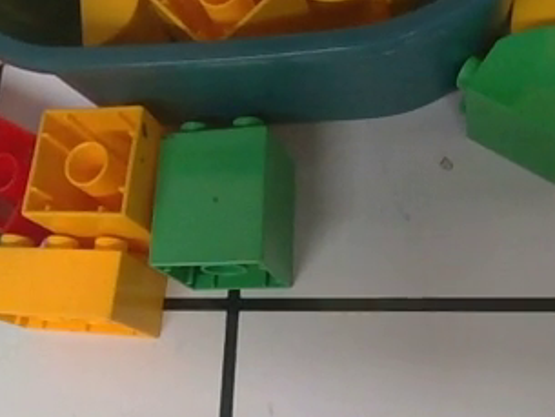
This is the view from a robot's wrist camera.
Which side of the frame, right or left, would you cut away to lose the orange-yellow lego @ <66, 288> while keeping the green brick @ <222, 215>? left
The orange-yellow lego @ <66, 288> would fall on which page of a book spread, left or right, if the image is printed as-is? left
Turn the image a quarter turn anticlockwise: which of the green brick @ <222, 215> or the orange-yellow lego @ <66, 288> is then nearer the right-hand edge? the orange-yellow lego
